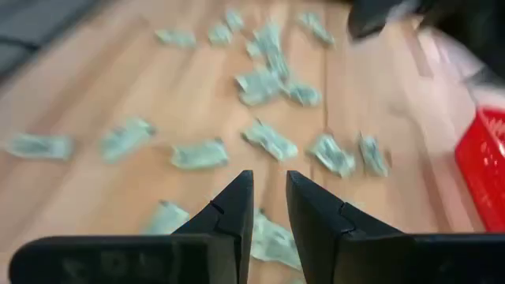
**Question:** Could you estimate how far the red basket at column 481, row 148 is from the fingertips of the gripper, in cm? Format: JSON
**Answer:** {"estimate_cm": 25.6}

